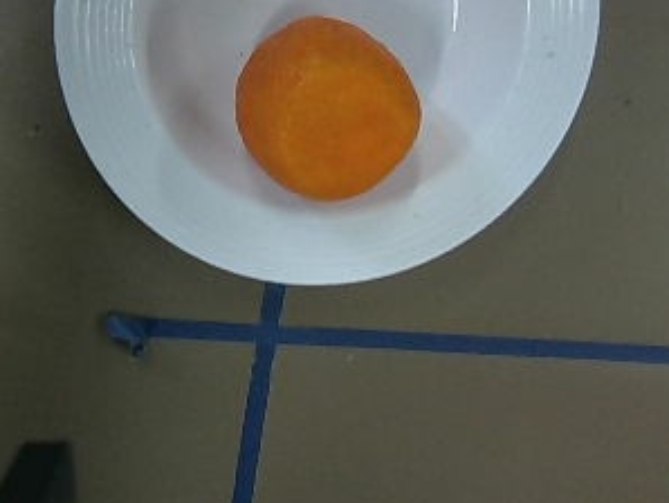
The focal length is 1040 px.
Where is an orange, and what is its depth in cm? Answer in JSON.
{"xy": [326, 104], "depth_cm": 38.4}
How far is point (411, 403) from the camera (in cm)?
51.4
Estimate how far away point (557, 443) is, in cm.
53.5
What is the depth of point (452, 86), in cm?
45.1
